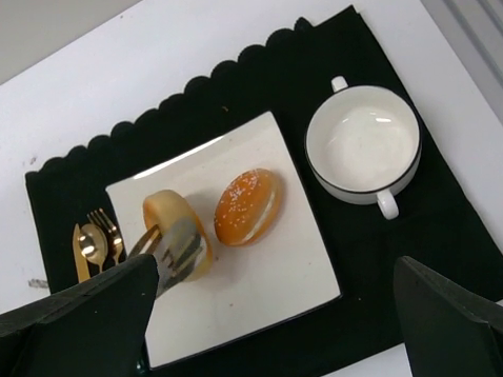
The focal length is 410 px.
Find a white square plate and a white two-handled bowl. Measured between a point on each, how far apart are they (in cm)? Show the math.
White square plate: pixel (259, 300), depth ~ 41.0 cm
White two-handled bowl: pixel (364, 147), depth ~ 42.1 cm
Difference in the image plane ~ 18.6 cm
Depth difference = 42.1 - 41.0 = 1.1 cm
Straight-line distance = sqrt(difference in the image plane**2 + depth difference**2) = sqrt(18.6**2 + 1.1**2) = 18.6 cm
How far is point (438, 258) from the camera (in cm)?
38.0
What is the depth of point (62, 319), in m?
0.091
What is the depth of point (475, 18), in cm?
43.4
